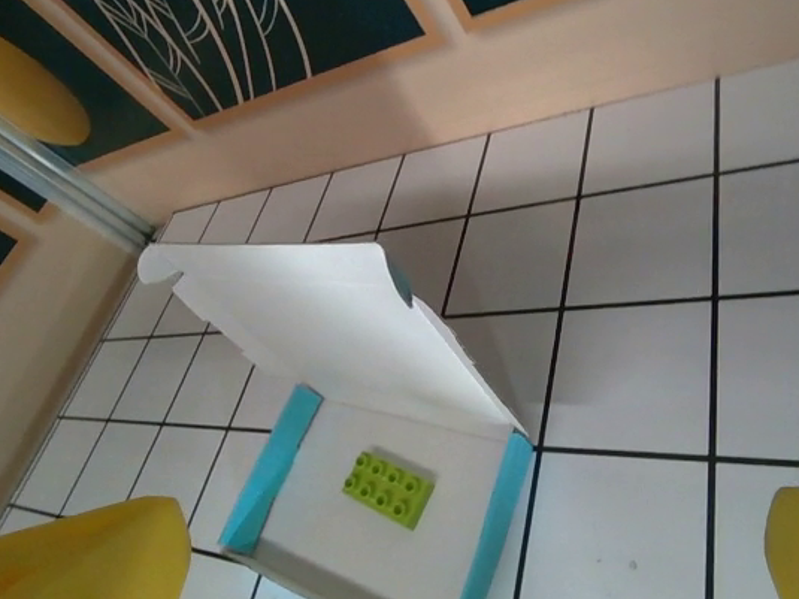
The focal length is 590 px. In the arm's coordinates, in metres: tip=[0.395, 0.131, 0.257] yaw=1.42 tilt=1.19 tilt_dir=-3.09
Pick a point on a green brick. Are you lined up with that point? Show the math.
Green brick: at (378, 483)
Spot straight below the gripper: below the picture
Gap right in the picture: about -0.188 m
Gap up in the picture: about 0.127 m
Picture right, in the arm's axes = (cos(yaw), sin(yaw)) = (cos(1.42), sin(1.42)) = (0.150, 0.989)
Picture up, in the arm's axes = (-sin(yaw), cos(yaw)) = (-0.989, 0.150)
Move = gap right * picture right + gap up * picture up = -0.188 * (0.150, 0.989) + 0.127 * (-0.989, 0.150) = (-0.154, -0.167) m
Target = tip + move = (0.395, 0.131) + (-0.154, -0.167) = (0.241, -0.036) m
Distance to move = sqrt((-0.154)^2 + (-0.167)^2) = 0.227 m
Lined up (within 0.02 m)? 0.227 >= 0.02, so no
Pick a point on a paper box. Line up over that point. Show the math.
Paper box: at (321, 315)
Spot straight below the gripper: below the picture
Gap right in the picture: about -0.146 m
Gap up in the picture: about 0.172 m
Picture right, in the arm's axes = (cos(yaw), sin(yaw)) = (cos(1.42), sin(1.42)) = (0.150, 0.989)
Picture up, in the arm's axes = (-sin(yaw), cos(yaw)) = (-0.989, 0.150)
Move = gap right * picture right + gap up * picture up = -0.146 * (0.150, 0.989) + 0.172 * (-0.989, 0.150) = (-0.192, -0.119) m
Target = tip + move = (0.395, 0.131) + (-0.192, -0.119) = (0.203, 0.012) m
Distance to move = sqrt((-0.192)^2 + (-0.119)^2) = 0.226 m
Lined up before the move (within 0.02 m)? 0.226 >= 0.02, so no
